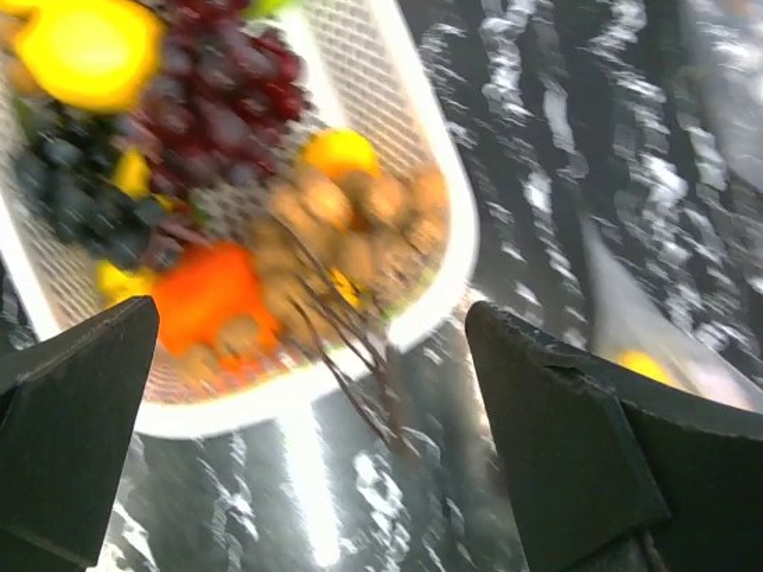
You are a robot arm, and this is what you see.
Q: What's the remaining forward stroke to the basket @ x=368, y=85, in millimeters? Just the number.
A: 225
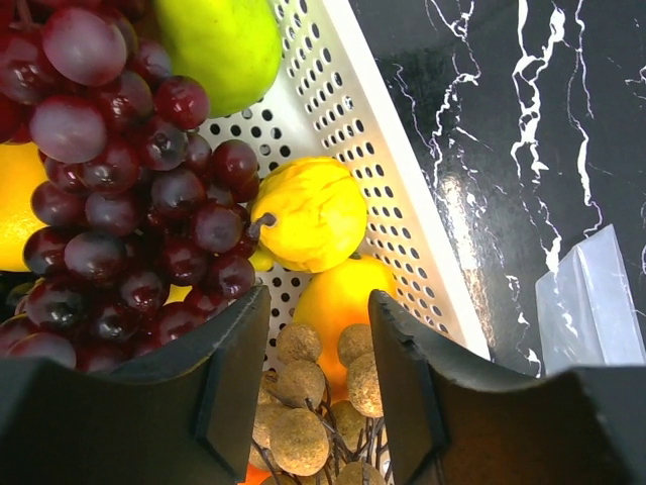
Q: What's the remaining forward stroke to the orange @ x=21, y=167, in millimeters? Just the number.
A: 51
